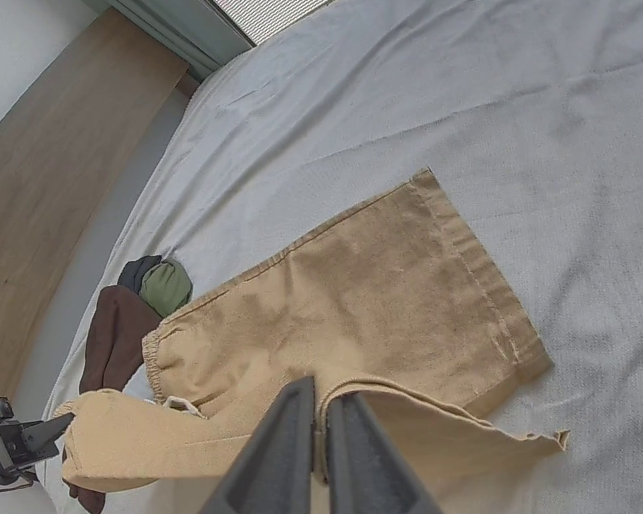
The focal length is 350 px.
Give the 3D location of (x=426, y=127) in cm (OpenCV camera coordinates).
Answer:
(13.2, -15.8, 40.0)

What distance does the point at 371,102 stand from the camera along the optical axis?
49.1 centimetres

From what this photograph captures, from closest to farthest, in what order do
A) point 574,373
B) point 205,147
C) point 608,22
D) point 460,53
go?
point 574,373 < point 608,22 < point 460,53 < point 205,147

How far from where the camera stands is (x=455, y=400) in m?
0.245

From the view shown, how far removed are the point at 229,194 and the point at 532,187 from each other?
50.7 centimetres

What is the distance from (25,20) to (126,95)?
47.1cm

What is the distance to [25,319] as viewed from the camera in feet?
2.478

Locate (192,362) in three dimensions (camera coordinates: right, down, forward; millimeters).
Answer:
(-165, 140, 432)

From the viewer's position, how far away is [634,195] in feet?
0.727

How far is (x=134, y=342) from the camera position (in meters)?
0.536

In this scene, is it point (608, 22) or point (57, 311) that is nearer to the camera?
point (608, 22)

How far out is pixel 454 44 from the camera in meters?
0.433

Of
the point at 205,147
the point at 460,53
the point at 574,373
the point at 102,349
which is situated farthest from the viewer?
the point at 205,147

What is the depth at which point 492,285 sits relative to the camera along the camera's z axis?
10.68 inches

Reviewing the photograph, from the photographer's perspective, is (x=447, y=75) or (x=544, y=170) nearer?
(x=544, y=170)

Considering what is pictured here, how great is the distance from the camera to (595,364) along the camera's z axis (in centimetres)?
20.3

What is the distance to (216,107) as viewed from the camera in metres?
0.954

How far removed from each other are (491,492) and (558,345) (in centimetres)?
11.6

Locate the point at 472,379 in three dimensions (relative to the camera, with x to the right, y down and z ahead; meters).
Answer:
(0.113, 0.095, 0.249)

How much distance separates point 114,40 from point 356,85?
1019mm

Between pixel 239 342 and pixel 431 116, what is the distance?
367mm

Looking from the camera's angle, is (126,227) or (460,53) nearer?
(460,53)

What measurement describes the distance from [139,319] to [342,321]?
15.12 inches
